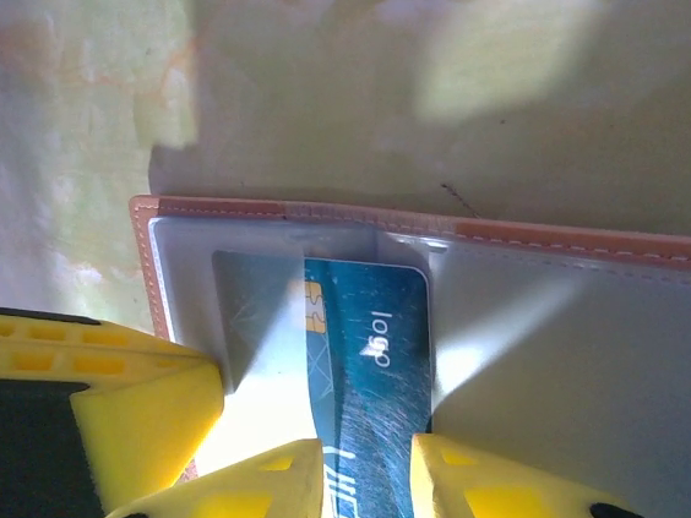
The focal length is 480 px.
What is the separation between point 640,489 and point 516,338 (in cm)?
3.1

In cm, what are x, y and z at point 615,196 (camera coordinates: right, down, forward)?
(4.0, -0.9, 6.9)

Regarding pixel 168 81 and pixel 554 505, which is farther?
pixel 168 81

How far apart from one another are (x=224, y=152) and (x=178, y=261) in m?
0.03

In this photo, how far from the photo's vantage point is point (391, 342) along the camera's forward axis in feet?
0.30

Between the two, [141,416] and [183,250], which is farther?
[183,250]

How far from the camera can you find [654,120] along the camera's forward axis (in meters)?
0.06

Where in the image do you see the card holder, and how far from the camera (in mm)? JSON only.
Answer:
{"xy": [576, 345], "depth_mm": 76}

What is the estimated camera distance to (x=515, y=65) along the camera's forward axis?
73mm

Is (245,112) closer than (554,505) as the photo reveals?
No

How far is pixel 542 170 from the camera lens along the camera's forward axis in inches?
2.95

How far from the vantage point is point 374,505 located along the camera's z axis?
10.7 centimetres

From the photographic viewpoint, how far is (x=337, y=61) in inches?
3.60

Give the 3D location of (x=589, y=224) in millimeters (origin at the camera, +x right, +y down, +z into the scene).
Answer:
(38, -5, 73)

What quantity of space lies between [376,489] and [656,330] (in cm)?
6.8

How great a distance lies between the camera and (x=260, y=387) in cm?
11.9

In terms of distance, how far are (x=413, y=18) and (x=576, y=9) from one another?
0.085 ft

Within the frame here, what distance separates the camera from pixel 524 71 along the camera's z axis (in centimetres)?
7.2
